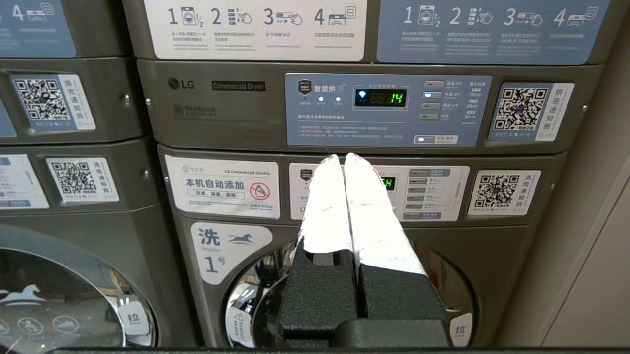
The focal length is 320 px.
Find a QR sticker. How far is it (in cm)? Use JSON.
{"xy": [81, 175], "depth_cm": 53.5}
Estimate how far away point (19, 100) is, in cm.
47.5
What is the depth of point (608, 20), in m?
0.403
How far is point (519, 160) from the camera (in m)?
0.485
